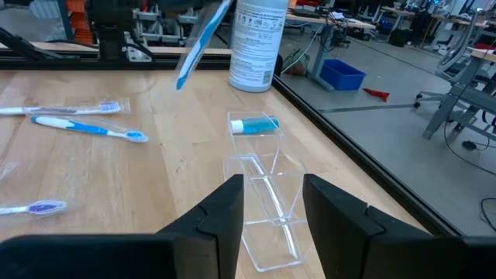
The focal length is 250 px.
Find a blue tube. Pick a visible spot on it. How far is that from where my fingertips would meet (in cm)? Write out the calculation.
Where the fingertips would meet: at (273, 183), depth ≈ 10.9 cm
Blue tube: at (255, 125), depth ≈ 44.6 cm
Ahead = object depth - fingertip depth = 44.6 - 10.9 = 33.7 cm
Right of the fingertips ≈ 0.1 cm
Down from the fingertips ≈ -4.7 cm
Total distance = √(ahead² + right² + down²) = √(33.7² + 0.1² + (-4.7)²) = 34.0 cm
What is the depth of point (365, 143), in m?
2.122
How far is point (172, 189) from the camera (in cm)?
31.4
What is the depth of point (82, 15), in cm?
209.1
